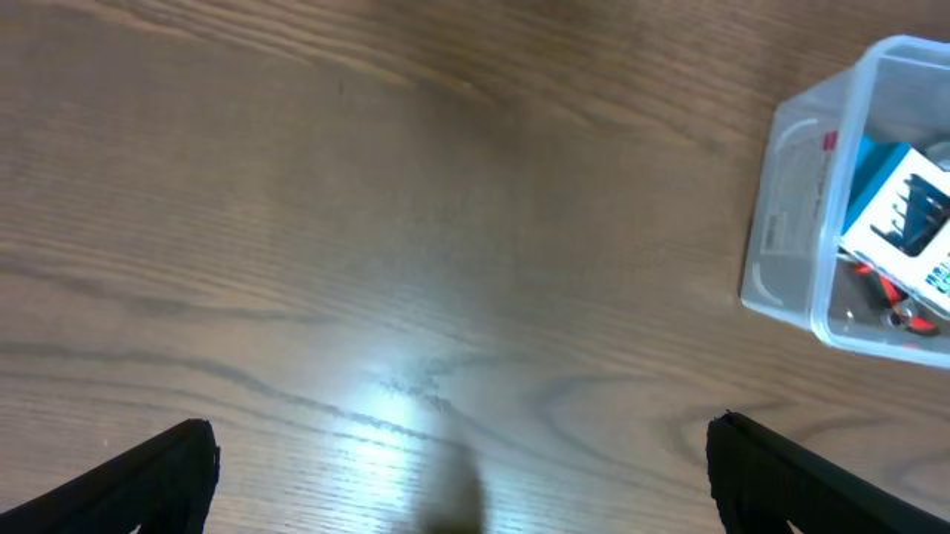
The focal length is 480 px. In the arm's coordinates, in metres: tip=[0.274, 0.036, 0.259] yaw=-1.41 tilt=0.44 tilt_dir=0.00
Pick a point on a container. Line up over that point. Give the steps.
Container: at (882, 101)
Going straight down, the gripper lands at: (450, 308)
Offset right in the picture ≈ 0.312 m
Offset up in the picture ≈ 0.157 m
Picture right, in the arm's axes = (cos(yaw), sin(yaw)) = (cos(-1.41), sin(-1.41)) = (0.160, -0.987)
Picture up, in the arm's axes = (-sin(yaw), cos(yaw)) = (0.987, 0.160)
Move = offset right · picture right + offset up · picture up = 0.312 · (0.160, -0.987) + 0.157 · (0.987, 0.160) = (0.205, -0.283) m
Goal = tip + move = (0.274, 0.036) + (0.205, -0.283) = (0.479, -0.247) m
Length of the move = √(0.205² + (-0.283)²) = 0.349 m
Lined up already (within 0.02 m)? 0.349 ≥ 0.02, so no
